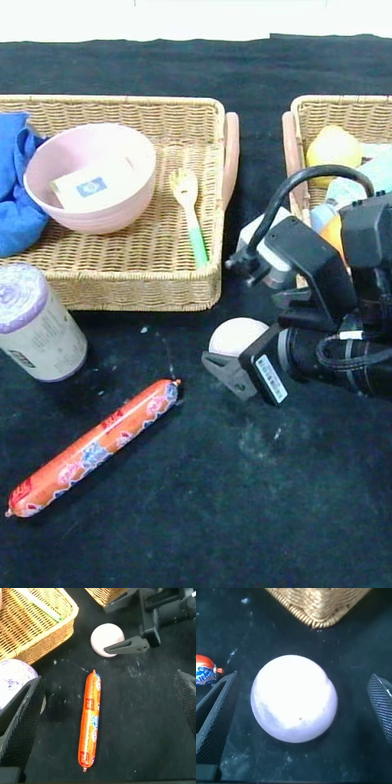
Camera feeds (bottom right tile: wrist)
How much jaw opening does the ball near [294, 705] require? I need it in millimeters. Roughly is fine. ~66 millimeters
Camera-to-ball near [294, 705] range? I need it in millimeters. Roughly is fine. ~121 millimeters
